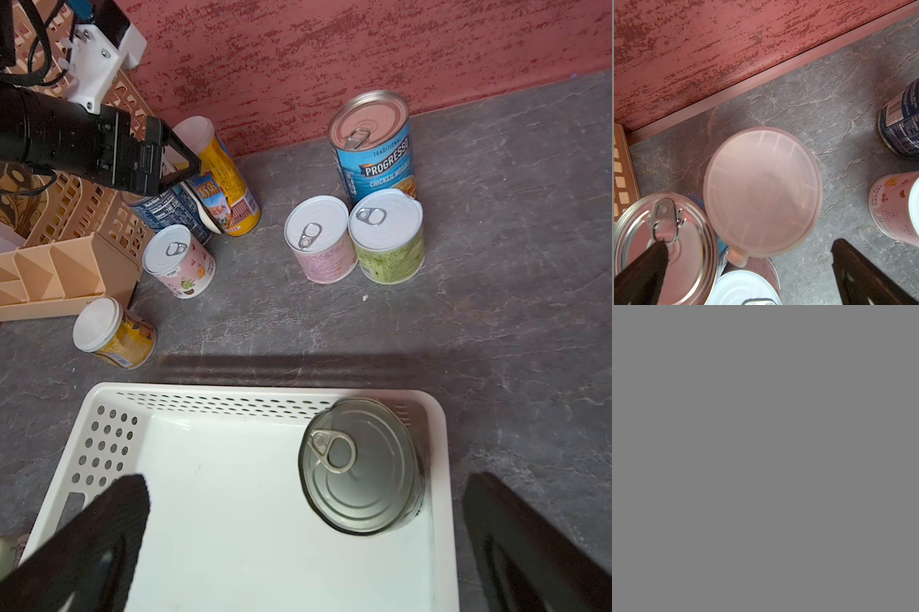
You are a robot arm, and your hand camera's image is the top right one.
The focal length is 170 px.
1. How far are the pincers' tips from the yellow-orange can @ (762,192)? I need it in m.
0.031 meters
